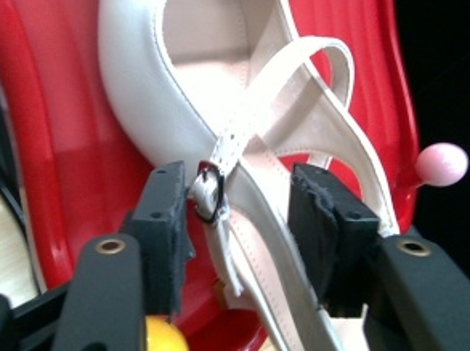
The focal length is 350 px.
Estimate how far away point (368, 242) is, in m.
0.08
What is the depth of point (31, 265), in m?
0.43
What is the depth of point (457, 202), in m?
1.09
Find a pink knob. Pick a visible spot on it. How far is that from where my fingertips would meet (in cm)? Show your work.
Where the fingertips would meet: at (235, 205), depth ≈ 11.2 cm
Pink knob: at (441, 164), depth ≈ 24.8 cm
Forward = object depth - fingertip depth = 24.8 - 11.2 = 13.6 cm
Right of the fingertips ≈ 16.2 cm
Down from the fingertips ≈ -2.2 cm
Total distance = √(forward² + right² + down²) = √(13.6² + 16.2² + (-2.2)²) = 21.3 cm
